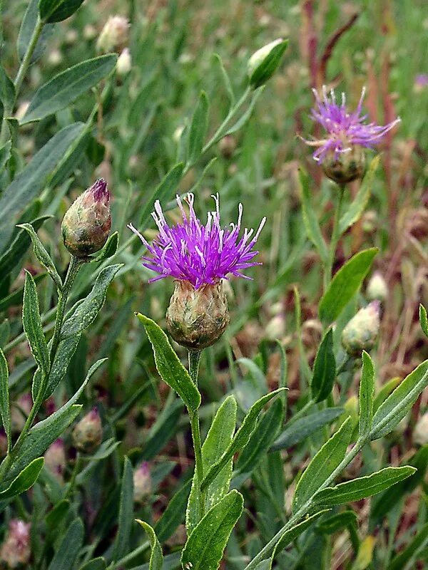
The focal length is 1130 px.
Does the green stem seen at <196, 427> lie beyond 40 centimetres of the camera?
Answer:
Nope
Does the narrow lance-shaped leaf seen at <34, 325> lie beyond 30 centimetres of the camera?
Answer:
Nope
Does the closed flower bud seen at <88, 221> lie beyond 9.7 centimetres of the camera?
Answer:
Yep
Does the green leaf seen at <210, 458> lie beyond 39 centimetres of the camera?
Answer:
Nope
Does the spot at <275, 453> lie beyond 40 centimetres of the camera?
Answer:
Nope
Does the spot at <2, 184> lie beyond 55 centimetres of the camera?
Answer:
Nope
